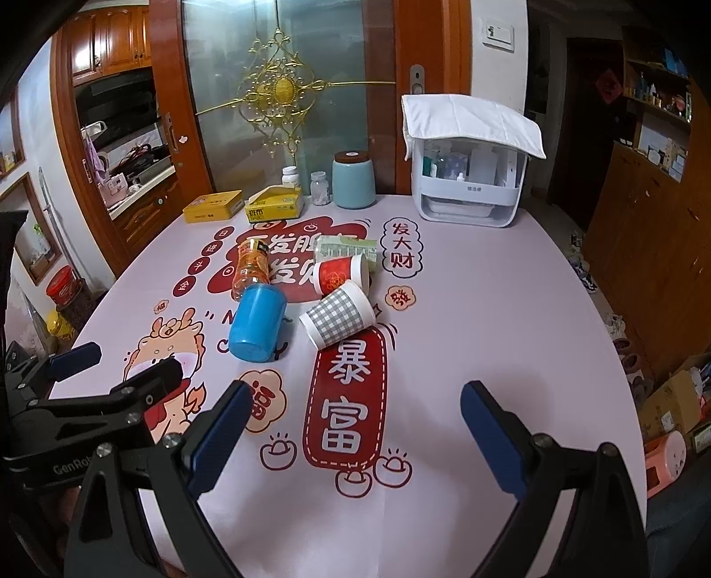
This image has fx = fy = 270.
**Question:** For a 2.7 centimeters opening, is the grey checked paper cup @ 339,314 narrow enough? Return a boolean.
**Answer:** false

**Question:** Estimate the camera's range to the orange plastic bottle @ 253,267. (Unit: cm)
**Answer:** 41.5 centimeters

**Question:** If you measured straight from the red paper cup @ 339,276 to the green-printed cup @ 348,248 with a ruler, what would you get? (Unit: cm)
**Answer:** 6.8 centimeters

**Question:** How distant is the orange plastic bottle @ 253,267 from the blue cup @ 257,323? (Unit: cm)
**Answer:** 11.9 centimeters

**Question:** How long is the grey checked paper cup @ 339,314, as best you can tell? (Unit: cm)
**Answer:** 8.8 centimeters

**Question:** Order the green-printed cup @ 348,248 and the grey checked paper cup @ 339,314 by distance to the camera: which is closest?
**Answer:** the grey checked paper cup

